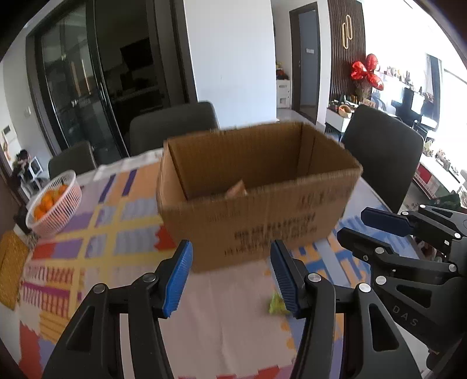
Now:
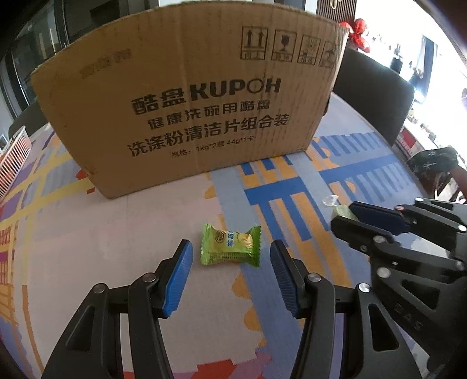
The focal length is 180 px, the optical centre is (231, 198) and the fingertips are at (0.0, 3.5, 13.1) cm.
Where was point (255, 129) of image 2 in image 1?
[297, 237]
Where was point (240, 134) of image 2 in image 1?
[289, 240]
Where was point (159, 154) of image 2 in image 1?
[241, 253]
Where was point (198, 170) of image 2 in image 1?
[259, 258]
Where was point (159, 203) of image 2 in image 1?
[235, 278]
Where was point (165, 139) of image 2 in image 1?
[247, 248]
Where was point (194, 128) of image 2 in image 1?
[265, 242]
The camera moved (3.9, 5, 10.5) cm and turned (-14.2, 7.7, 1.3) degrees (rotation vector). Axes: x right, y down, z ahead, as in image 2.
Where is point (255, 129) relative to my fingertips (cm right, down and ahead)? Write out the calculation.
In image 1: (297, 237)
Lens distortion: too large to triangulate
Estimated depth ≈ 14.3 cm
Right of the camera ≈ 2.0 cm
Down from the camera ≈ -5.8 cm
From the fingertips = (right, down, depth) − fingertips = (2.0, -5.8, 14.3) − (0.0, 3.5, 13.1) = (2.0, -9.3, 1.2) cm
Between the fingers? no
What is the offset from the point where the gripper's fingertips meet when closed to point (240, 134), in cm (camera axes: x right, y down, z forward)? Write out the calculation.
In image 1: (289, 240)
Lens distortion: too large to triangulate
Estimated depth ≈ 14.3 cm
Right of the camera ≈ 0.8 cm
Down from the camera ≈ -5.3 cm
From the fingertips = (right, down, depth) − fingertips = (0.8, -5.3, 14.3) − (0.0, 3.5, 13.1) = (0.8, -8.8, 1.2) cm
Between the fingers? no
